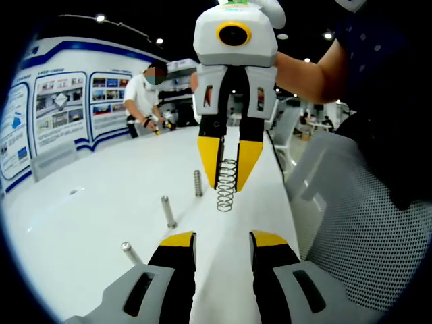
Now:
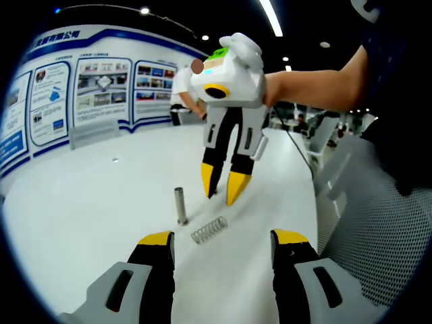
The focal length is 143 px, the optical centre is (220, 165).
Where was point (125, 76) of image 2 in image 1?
[80, 91]
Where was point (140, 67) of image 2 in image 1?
[94, 79]
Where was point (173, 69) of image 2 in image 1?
[128, 78]
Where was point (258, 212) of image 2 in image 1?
[228, 240]
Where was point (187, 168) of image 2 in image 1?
[143, 192]
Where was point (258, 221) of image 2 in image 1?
[229, 252]
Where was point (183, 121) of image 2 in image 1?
[140, 132]
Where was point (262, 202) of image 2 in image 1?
[230, 225]
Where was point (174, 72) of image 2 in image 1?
[129, 80]
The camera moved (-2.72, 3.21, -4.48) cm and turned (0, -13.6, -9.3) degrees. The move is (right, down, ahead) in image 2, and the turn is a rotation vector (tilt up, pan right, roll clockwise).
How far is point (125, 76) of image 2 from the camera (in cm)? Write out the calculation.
In image 1: (80, 91)
Lens distortion: too large to triangulate
Depth by eye: about 148.7 cm
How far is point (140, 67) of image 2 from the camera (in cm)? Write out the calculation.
In image 1: (94, 79)
Lens distortion: too large to triangulate
Depth by eye: about 163.5 cm
